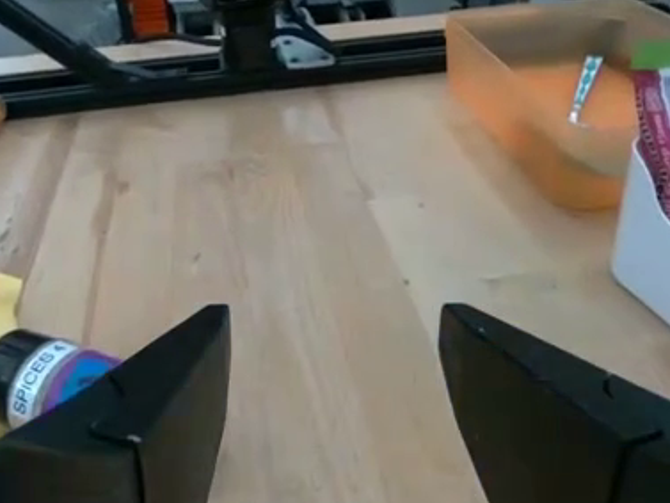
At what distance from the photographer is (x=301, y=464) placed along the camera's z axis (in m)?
0.261

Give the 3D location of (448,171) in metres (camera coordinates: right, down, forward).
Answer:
(0.087, -0.062, 0.451)

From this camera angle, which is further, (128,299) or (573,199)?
(573,199)

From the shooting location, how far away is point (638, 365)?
30.8 centimetres

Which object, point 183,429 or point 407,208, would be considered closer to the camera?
point 183,429

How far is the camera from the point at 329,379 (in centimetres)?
29.7

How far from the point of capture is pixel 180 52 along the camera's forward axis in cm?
61.1

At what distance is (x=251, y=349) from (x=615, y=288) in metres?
0.215

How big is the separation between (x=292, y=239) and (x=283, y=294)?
0.053 metres

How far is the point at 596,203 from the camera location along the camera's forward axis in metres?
0.403

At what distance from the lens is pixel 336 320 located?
32.9cm

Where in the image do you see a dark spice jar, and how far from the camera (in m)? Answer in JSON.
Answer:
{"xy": [45, 383], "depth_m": 0.236}

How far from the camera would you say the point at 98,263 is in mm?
365

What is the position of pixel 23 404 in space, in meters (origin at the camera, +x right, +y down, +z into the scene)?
(-0.134, 0.066, 0.235)

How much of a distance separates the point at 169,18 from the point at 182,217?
1.992m

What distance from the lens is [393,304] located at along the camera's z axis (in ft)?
1.115

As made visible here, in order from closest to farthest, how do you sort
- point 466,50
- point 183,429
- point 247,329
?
1. point 183,429
2. point 247,329
3. point 466,50

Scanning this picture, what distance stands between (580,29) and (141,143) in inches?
17.52
